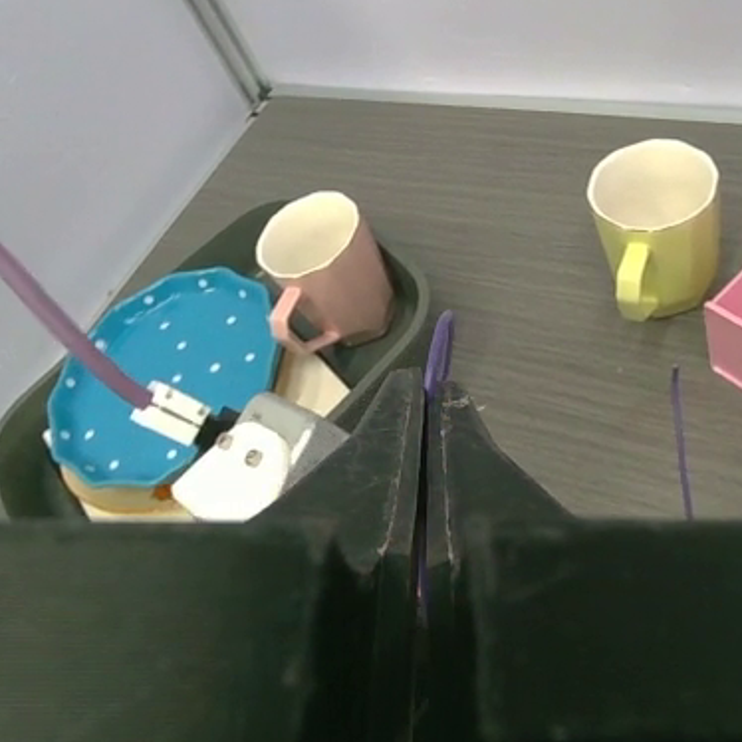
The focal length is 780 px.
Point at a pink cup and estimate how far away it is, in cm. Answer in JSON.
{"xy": [314, 248], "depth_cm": 59.3}
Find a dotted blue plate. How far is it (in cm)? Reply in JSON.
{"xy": [191, 334], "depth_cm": 62.2}
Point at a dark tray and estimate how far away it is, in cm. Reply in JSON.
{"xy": [32, 493], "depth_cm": 61.1}
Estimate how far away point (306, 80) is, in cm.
93.6
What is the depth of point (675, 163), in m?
0.52
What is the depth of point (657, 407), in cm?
53.0
